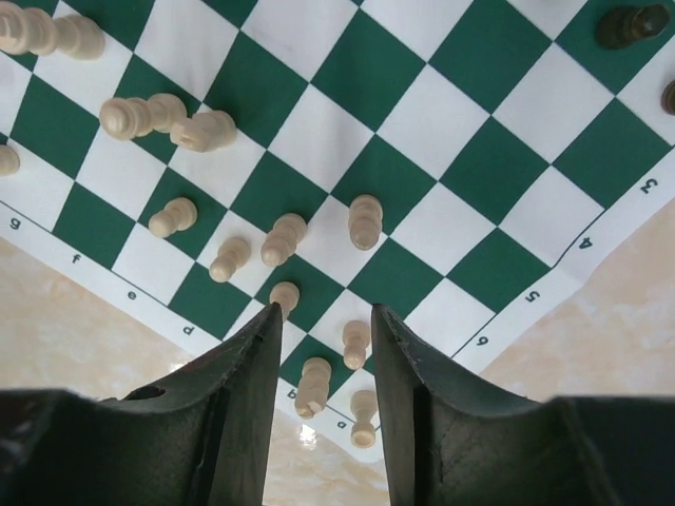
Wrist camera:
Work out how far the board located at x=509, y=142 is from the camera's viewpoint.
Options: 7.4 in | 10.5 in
7.4 in

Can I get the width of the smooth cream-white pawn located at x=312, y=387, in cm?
1.7 cm

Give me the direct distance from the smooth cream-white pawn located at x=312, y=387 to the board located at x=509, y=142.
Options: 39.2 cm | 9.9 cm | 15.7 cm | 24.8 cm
15.7 cm

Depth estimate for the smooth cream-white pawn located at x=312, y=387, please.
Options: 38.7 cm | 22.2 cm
22.2 cm

